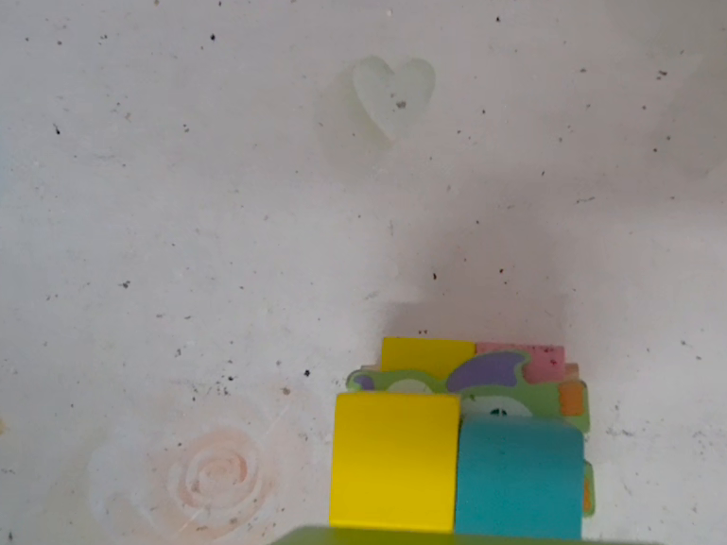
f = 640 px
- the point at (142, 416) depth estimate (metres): 0.261
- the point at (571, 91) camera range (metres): 0.248
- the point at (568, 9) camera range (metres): 0.253
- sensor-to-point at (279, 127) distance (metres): 0.268
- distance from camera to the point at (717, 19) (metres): 0.242
